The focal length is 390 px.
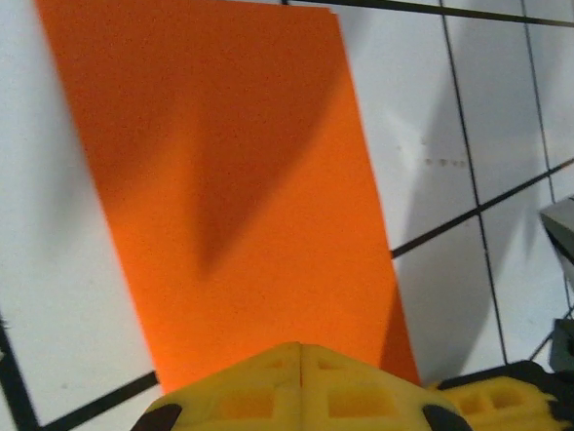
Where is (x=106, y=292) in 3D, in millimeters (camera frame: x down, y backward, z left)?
(18, -92, 43)

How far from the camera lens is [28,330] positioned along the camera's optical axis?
82 millimetres

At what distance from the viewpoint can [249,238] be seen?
0.116 meters

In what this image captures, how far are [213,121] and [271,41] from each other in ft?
0.117

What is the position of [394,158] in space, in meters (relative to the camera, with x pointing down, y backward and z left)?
(-0.023, -0.158, -0.044)

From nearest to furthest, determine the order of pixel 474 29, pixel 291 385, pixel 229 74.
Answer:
pixel 291 385, pixel 229 74, pixel 474 29

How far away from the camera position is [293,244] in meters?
0.125

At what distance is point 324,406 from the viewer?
0.064 m

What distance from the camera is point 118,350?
0.092m

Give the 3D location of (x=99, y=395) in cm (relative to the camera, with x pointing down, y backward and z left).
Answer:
(4.2, -8.9, 4.4)

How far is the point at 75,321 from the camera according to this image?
0.087m

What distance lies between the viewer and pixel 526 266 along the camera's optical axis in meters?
0.229

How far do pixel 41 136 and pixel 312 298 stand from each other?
89 mm

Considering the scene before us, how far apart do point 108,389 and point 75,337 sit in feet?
0.049

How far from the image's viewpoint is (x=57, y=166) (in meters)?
0.087

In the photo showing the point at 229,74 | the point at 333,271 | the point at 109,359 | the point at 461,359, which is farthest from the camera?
the point at 461,359

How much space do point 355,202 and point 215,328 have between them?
0.068 m

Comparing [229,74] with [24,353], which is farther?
[229,74]

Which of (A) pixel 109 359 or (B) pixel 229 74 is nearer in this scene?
(A) pixel 109 359

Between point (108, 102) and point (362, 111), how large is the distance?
0.091 meters

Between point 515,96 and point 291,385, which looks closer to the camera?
point 291,385

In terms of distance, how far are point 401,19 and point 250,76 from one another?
88 mm

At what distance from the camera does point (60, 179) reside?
0.087 metres
